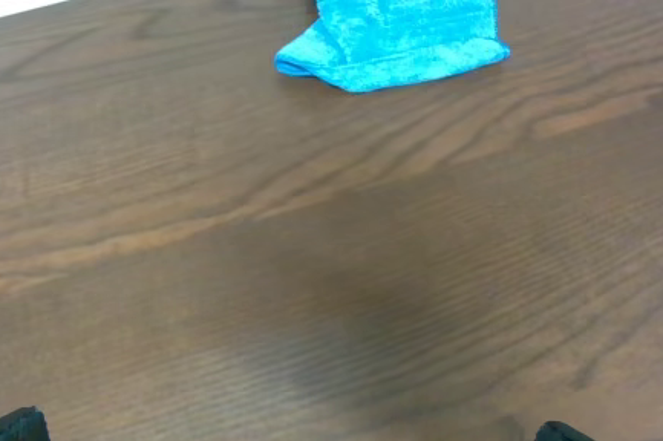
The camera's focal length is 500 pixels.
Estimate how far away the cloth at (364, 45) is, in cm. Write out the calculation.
Real size ~ 18.4 cm
Opposite edges: (285, 45), (506, 45)
Size in pixels = 506 - 285 = 221 px
Depth = focal length * real size / size in pixels = 500 * 18.4 / 221 = 41.6 cm
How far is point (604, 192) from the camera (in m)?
0.351
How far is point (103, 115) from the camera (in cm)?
43.3
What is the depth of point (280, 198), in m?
0.372
